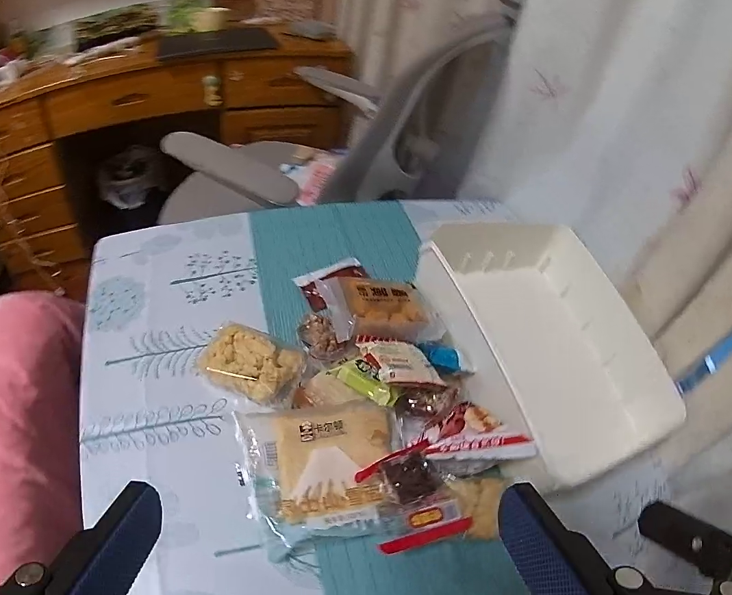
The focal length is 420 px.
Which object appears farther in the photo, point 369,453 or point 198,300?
point 198,300

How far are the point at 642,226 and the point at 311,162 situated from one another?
764 millimetres

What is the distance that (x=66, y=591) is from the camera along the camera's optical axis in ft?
0.167

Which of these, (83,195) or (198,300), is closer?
(198,300)

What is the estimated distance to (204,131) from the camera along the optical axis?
1097 mm

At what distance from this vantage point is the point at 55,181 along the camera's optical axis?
0.986 metres

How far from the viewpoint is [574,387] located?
49.4cm

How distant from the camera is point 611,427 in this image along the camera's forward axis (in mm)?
466

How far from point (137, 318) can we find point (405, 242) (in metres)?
0.376

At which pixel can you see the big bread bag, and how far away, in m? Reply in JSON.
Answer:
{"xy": [320, 467], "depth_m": 0.338}

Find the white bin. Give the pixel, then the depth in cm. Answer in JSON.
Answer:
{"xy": [554, 344], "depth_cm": 53.6}

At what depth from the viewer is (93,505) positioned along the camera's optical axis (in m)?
0.301

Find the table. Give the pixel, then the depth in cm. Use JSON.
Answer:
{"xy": [142, 331], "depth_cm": 43.5}

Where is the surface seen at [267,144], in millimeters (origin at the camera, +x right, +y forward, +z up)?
(-261, 1103, 433)

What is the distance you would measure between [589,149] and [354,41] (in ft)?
2.546

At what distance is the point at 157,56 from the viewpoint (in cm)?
86.0

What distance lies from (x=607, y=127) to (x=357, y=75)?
750mm

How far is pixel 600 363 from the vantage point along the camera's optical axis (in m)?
0.518

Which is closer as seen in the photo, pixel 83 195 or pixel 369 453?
pixel 369 453

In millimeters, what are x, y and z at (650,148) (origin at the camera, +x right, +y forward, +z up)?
(356, 419, 202)
